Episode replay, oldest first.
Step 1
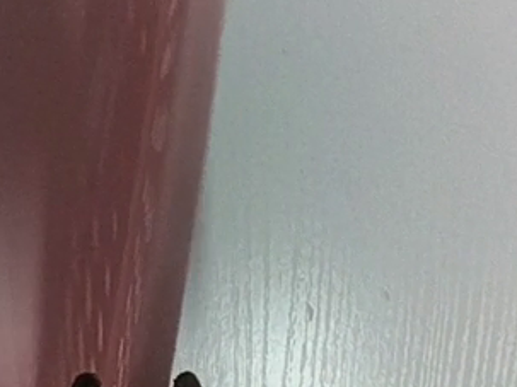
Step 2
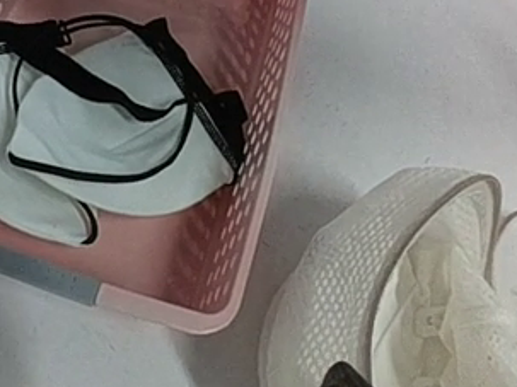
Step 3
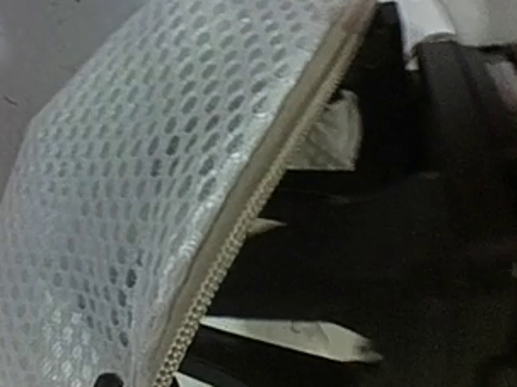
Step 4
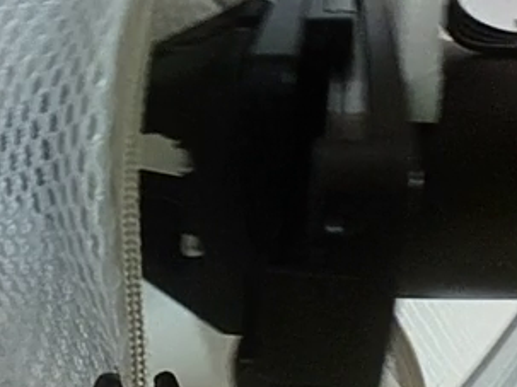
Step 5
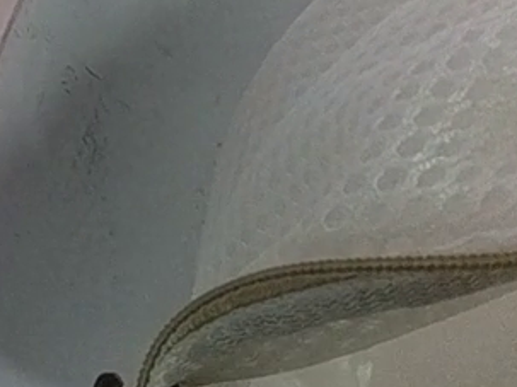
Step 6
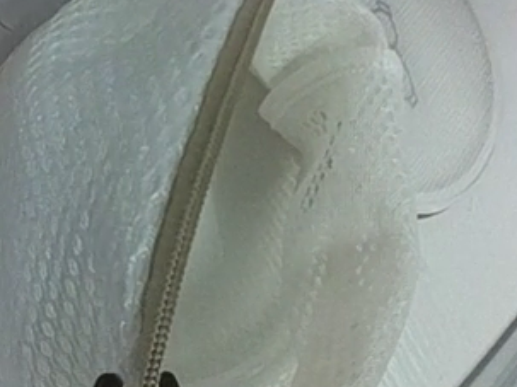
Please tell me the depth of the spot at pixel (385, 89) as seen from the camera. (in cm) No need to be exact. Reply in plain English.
17 centimetres from the camera.
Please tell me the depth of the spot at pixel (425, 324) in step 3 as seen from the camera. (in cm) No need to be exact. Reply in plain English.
8 centimetres.
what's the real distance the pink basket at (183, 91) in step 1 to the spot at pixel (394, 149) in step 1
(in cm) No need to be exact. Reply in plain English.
7 centimetres or so.
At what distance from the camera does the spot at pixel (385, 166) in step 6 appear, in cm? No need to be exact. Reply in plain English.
About 17 centimetres.
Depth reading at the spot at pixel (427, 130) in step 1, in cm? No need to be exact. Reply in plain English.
About 18 centimetres.
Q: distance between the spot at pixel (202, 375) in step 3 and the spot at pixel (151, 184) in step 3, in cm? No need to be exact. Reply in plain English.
Best guess: 4 centimetres.
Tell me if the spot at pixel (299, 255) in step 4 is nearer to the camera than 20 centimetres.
yes
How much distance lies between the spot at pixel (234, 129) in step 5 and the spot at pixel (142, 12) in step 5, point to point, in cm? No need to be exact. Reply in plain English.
Close to 5 centimetres.
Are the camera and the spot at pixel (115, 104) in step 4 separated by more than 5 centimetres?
yes
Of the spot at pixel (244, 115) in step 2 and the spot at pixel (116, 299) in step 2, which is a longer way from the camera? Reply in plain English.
The spot at pixel (244, 115) in step 2 lies farther out.
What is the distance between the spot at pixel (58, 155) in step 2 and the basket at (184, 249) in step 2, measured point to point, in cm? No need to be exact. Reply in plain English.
About 10 centimetres.
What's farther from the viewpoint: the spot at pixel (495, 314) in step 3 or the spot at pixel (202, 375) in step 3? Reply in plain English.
The spot at pixel (202, 375) in step 3, it's more distant.
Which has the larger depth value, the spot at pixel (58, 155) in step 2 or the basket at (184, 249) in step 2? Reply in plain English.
Probably the basket at (184, 249) in step 2.
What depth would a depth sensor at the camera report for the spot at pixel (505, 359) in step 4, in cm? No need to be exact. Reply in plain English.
Its depth is about 30 centimetres.
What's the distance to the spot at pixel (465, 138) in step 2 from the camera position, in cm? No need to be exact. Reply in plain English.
Maybe 46 centimetres.
